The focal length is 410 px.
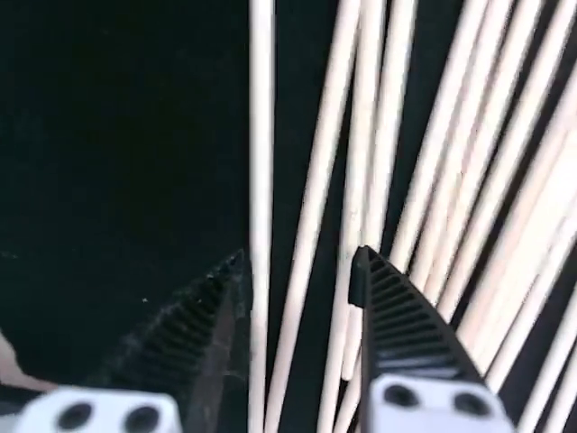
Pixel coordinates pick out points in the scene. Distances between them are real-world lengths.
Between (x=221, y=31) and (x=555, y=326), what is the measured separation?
156mm

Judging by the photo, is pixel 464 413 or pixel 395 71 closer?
pixel 464 413

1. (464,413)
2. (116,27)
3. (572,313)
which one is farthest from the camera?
(572,313)

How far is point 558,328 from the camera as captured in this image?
0.15m

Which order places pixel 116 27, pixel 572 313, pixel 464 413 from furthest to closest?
pixel 572 313
pixel 116 27
pixel 464 413

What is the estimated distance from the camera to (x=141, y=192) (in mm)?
128

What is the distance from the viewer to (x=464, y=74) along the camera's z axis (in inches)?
4.85

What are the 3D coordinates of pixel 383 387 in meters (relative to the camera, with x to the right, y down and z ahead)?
(0.019, 0.033, 0.077)

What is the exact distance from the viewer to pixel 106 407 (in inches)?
2.82

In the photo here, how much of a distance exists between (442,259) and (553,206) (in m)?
0.04

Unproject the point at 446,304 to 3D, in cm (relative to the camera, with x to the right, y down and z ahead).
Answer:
(5.8, 3.3, 14.7)

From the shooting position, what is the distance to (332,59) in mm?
120

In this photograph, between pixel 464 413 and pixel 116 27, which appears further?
pixel 116 27

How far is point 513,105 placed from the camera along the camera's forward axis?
5.05 inches

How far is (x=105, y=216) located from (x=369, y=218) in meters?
0.09

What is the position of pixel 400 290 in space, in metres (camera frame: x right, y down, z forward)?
(0.030, 0.021, 0.106)

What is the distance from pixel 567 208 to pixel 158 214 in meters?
0.14

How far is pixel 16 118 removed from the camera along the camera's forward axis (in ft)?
0.39

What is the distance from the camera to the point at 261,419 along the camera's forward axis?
0.16 m

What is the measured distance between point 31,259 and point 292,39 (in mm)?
107

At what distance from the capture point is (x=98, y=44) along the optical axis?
0.12 meters

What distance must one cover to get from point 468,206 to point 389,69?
52 millimetres
